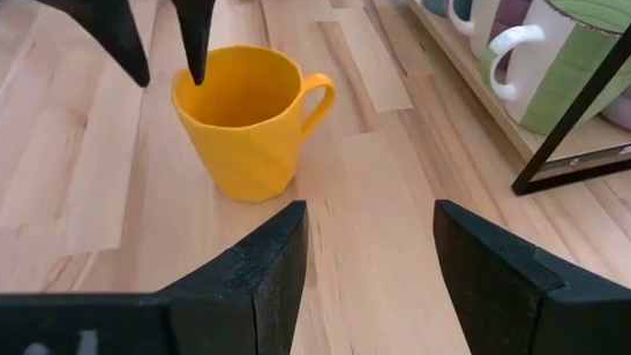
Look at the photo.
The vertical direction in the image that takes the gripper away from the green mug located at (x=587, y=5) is down.
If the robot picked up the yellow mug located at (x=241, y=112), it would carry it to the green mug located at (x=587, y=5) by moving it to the right in the frame.
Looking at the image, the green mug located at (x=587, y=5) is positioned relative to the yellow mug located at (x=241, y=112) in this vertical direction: up.
